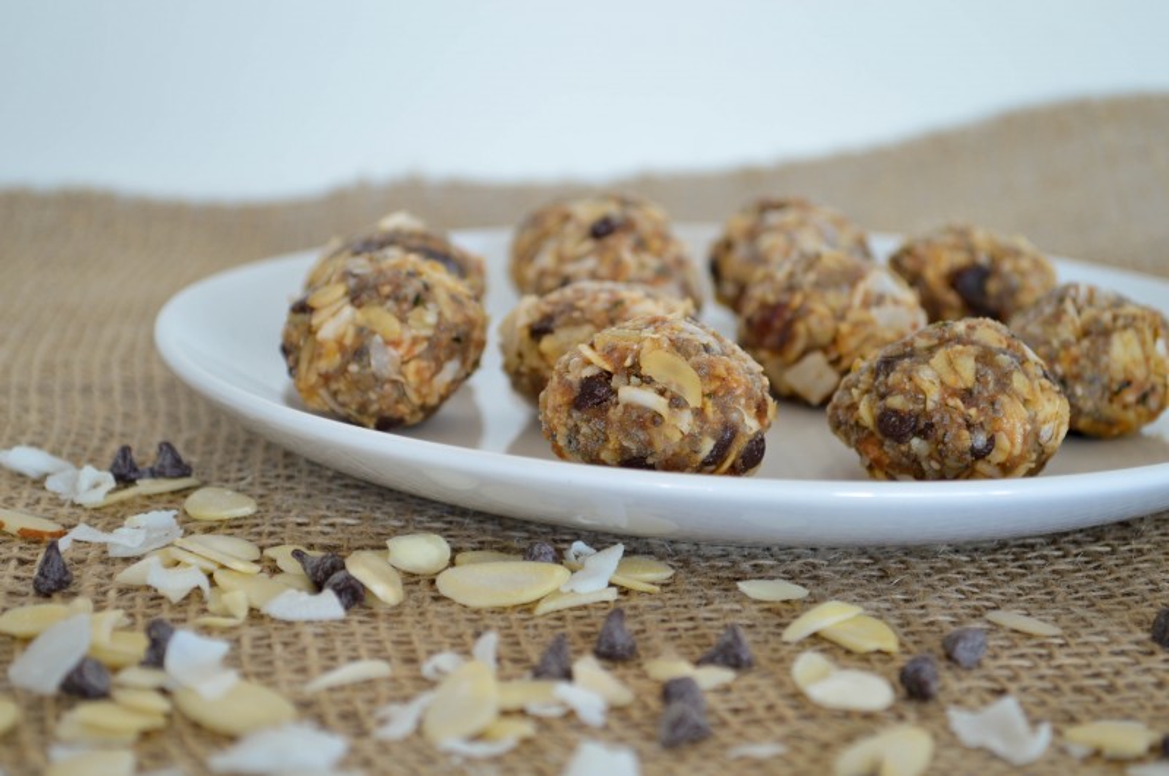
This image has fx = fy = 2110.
### How much more depth does the energy ball located at (952, 406) have than the coconut flake located at (1001, 731)?
4.6cm

### Depth to the point at (1095, 352), please.
36.2cm

### Compute the depth of the round energy ball on plate located at (659, 401) in camera coordinates.
31.5cm

